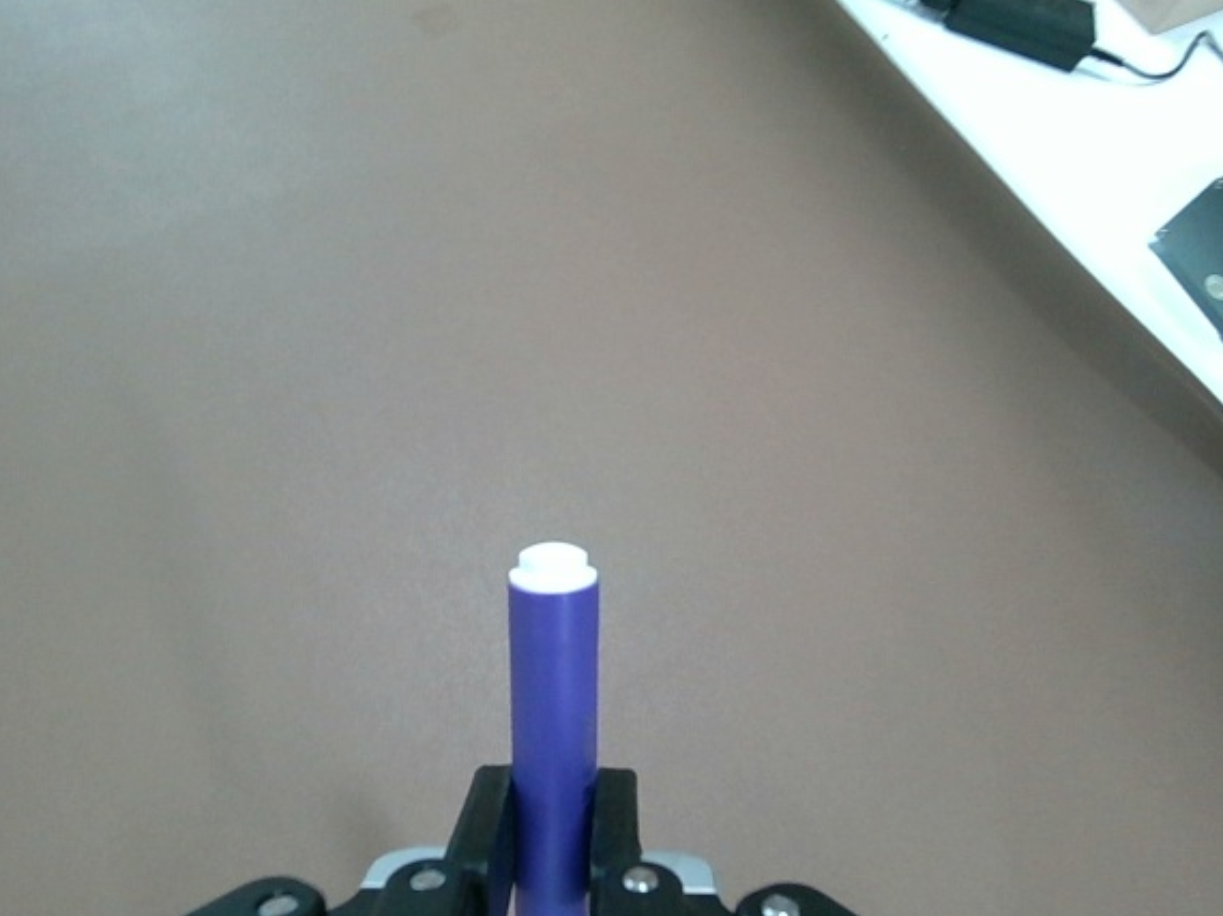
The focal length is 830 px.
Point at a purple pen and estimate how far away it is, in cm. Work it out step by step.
Location: (552, 584)
Endpoints: (513, 777), (595, 777)
Span in the image = 595 − 513 = 82 px
True span ≈ 1.5 cm
Distance from the camera = focal length × true span / span in the image = 830 × 1.5 / 82 = 15.2 cm
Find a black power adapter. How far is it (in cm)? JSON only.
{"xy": [1030, 20], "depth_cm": 58.9}
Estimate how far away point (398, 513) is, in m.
0.369
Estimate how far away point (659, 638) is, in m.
0.367
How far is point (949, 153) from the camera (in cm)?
53.4
